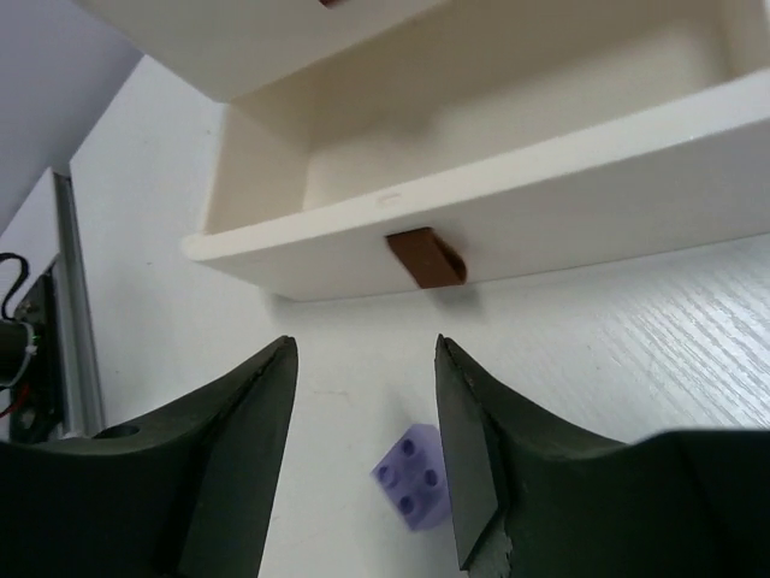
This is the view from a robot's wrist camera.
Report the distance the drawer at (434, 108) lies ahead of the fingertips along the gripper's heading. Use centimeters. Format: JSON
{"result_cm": 17}
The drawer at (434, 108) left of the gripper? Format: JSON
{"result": false}
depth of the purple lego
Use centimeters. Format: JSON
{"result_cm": 20}
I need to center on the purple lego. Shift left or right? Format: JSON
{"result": "right"}
